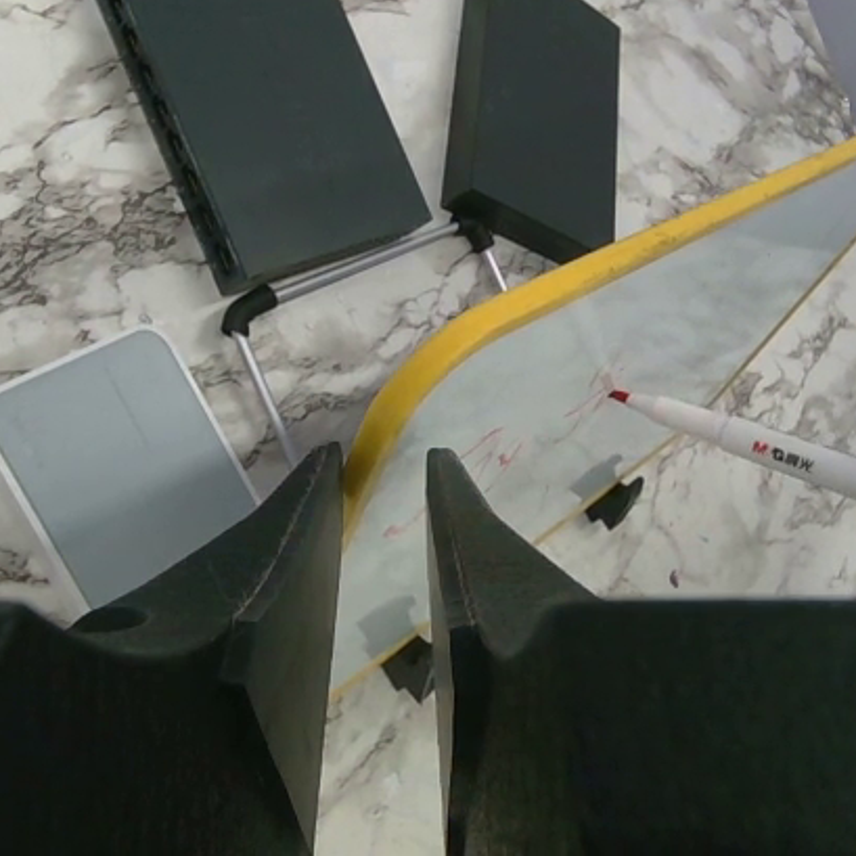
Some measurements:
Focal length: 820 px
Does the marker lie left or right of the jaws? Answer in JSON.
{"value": "right"}
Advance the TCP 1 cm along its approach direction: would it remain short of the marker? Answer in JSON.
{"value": true}
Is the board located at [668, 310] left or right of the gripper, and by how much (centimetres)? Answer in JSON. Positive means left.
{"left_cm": -7.1}
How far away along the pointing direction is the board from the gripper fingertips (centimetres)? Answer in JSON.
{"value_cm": 6.6}
